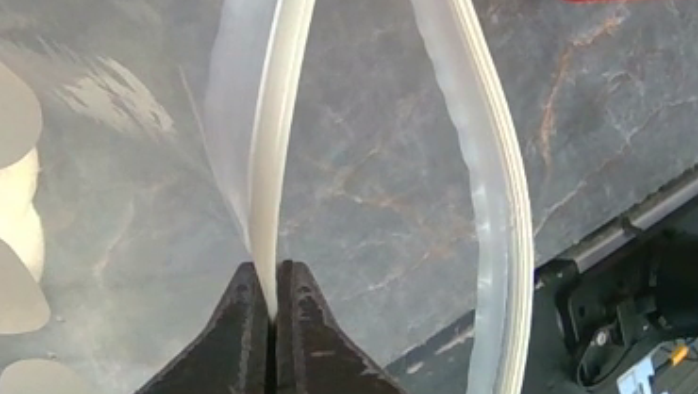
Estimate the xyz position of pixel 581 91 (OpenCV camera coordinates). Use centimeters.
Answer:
(14.2, -6.5, 51.4)

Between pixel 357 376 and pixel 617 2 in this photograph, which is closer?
pixel 357 376

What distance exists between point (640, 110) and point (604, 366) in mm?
169

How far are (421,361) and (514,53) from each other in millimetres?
183

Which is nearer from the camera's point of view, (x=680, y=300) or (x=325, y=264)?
(x=325, y=264)

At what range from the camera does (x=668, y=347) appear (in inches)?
22.33

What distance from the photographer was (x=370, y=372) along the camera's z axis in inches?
3.79

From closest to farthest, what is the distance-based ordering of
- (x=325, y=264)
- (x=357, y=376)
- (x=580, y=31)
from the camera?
(x=357, y=376)
(x=325, y=264)
(x=580, y=31)

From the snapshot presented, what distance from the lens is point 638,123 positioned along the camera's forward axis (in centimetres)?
55.1

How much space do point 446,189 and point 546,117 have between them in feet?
0.303

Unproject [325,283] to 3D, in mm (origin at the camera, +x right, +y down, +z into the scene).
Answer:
(-12, 42, 398)

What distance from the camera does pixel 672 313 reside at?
1.730 feet

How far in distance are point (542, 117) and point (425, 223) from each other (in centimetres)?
11.1

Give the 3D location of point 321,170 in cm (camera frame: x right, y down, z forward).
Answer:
(-1.4, -1.3, 39.6)

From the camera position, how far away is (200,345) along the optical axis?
0.340 feet

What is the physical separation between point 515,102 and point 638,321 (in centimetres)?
16.9

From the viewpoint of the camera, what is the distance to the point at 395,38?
0.424m

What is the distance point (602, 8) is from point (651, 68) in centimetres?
6.3

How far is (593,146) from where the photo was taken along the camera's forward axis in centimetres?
52.2

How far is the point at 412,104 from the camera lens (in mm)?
431

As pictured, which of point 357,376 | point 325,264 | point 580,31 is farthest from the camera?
point 580,31

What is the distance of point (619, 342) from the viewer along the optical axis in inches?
20.58

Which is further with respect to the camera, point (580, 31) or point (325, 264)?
point (580, 31)
